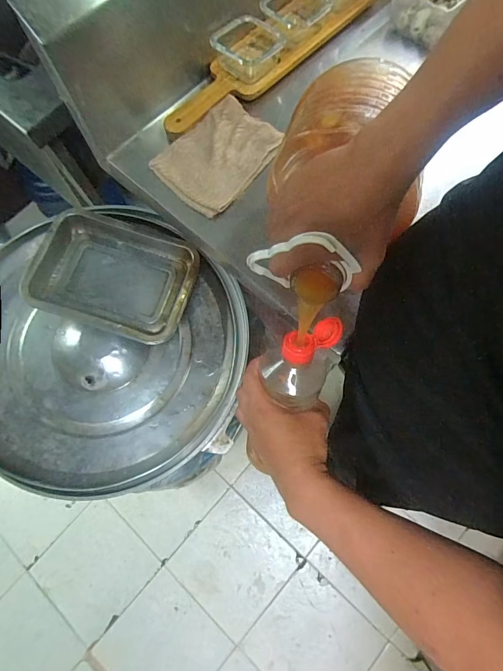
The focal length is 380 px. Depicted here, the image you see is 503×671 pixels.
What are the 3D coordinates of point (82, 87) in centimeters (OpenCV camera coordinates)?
(-22.1, -32.4, 49.3)

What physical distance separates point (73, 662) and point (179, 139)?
1321 millimetres

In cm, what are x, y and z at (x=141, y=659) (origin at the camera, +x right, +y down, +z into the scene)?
(-29.5, 87.1, 101.6)

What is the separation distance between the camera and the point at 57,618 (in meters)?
1.062

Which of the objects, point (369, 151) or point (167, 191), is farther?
point (167, 191)

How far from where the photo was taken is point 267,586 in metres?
1.067

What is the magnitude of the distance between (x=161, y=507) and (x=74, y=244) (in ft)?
2.680

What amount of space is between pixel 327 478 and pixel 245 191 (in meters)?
0.395

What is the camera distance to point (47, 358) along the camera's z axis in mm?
630

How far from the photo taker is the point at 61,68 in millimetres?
461

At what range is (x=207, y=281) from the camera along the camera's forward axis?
2.175 ft

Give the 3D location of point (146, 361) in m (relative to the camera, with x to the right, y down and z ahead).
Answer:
(-0.176, 0.044, 0.633)

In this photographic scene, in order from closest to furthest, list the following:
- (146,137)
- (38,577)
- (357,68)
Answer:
(357,68)
(146,137)
(38,577)

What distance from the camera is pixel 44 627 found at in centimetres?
105.7

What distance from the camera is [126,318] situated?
62.9 cm

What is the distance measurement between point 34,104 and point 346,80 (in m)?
0.522

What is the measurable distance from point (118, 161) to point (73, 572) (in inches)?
44.13

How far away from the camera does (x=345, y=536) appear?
1.034ft

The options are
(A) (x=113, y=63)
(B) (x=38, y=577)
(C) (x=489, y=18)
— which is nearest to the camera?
(C) (x=489, y=18)

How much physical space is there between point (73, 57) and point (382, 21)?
19.67 inches

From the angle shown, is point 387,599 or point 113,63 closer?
point 387,599

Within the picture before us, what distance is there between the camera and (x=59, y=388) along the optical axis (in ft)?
2.033

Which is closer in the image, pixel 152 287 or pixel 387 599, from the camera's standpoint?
pixel 387 599
